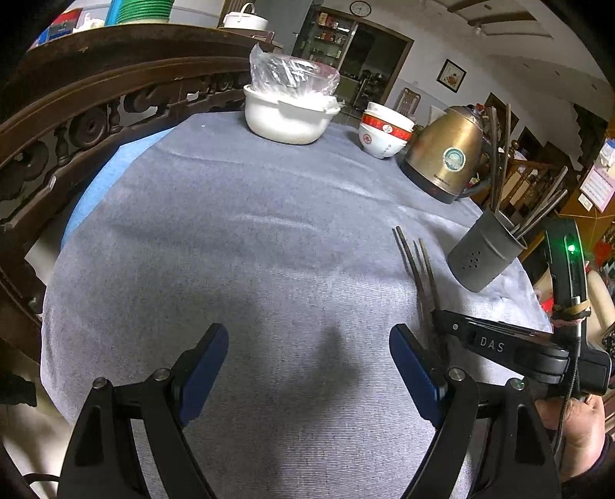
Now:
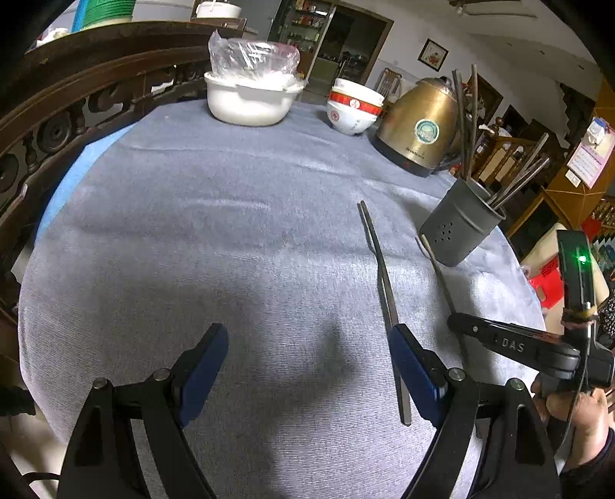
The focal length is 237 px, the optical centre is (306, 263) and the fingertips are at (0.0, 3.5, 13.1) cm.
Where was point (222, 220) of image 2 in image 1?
[273, 238]
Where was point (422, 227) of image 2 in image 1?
[450, 254]
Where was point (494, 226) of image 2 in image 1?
[516, 255]
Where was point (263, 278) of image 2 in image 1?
[318, 299]
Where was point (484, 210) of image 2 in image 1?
[508, 239]
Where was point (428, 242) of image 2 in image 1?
[456, 269]
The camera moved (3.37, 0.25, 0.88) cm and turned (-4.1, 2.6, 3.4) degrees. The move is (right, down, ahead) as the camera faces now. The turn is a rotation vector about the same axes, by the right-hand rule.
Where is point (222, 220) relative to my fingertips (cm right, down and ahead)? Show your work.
Match in image 1: (273, 238)
Lens distortion: too large to triangulate
Depth by eye ≈ 19.7 cm
Right of the camera ≈ -7.4 cm
Down from the camera ≈ -3.7 cm
From the fingertips = (right, down, depth) - fingertips = (-7.4, -3.7, 19.7) - (0.0, 3.5, 13.1) = (-7.4, -7.2, 6.6) cm
Is that point where the fingertips would close? no
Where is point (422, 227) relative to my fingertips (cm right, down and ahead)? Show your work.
Match in image 1: (450, 254)
Lens distortion: too large to triangulate
Depth by eye ≈ 28.0 cm
Right of the camera ≈ 15.0 cm
Down from the camera ≈ -4.6 cm
From the fingertips = (right, down, depth) - fingertips = (15.0, -4.6, 28.0) - (0.0, 3.5, 13.1) = (15.0, -8.1, 14.9) cm
Is that point where the fingertips would close? no
